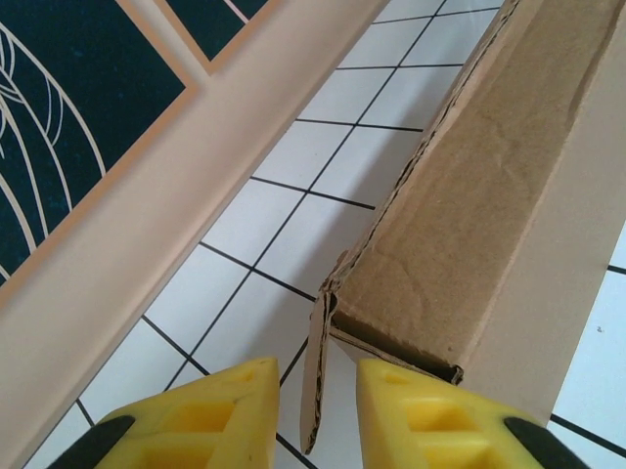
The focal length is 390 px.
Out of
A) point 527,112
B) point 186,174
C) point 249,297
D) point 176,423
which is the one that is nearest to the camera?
point 176,423

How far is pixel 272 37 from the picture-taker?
49.2 centimetres

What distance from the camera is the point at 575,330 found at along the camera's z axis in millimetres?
209

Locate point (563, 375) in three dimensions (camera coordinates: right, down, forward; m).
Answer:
(0.141, 0.078, 0.214)

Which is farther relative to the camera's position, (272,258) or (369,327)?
(272,258)

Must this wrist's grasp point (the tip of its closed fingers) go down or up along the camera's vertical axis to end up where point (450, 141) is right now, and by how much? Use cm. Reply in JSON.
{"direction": "up", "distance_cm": 6.6}

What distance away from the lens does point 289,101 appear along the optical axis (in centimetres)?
53.2

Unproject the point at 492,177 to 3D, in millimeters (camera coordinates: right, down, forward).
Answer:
(55, -18, 117)

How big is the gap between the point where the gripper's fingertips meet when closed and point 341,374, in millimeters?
195

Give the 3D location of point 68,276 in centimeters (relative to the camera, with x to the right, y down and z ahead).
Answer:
(-24.7, 4.0, 39.1)

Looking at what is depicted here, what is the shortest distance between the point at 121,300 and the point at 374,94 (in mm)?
377

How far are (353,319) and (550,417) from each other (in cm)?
17.4

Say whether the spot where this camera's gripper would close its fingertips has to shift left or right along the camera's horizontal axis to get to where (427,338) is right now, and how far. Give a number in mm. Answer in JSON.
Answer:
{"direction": "right", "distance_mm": 28}

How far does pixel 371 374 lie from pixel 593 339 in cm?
20.6

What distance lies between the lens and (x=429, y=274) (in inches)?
4.19

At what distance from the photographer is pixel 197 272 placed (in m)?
0.415

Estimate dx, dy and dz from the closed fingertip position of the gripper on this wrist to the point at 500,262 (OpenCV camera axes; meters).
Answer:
(0.049, -0.027, 0.009)

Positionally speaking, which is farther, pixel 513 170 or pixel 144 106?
pixel 144 106

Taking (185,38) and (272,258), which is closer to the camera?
(272,258)

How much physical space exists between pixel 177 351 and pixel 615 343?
0.334m

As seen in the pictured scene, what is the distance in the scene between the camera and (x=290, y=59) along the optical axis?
520mm

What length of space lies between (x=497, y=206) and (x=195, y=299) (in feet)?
1.105

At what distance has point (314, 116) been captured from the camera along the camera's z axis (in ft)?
1.589

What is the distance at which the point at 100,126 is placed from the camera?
1.241ft

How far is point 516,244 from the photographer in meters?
0.103

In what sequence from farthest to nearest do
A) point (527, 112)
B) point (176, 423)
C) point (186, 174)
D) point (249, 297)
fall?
point (186, 174) → point (249, 297) → point (527, 112) → point (176, 423)

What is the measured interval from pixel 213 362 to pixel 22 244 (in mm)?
211
